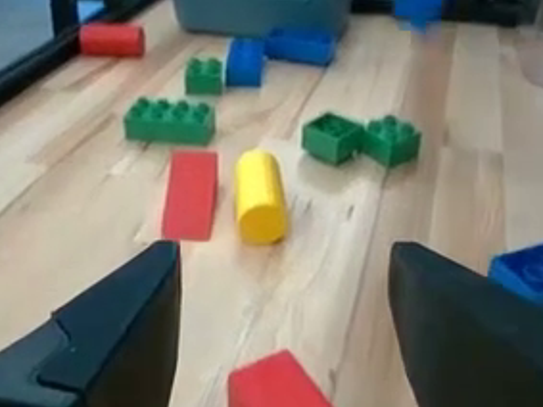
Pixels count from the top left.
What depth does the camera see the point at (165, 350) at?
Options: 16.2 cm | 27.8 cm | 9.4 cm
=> 9.4 cm
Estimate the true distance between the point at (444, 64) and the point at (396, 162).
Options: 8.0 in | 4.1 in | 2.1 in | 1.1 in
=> 8.0 in
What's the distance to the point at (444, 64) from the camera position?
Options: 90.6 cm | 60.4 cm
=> 60.4 cm
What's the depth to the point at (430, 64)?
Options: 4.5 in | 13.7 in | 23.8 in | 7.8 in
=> 23.8 in
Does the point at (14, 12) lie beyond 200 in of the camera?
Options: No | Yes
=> No
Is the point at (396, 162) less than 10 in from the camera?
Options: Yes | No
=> No
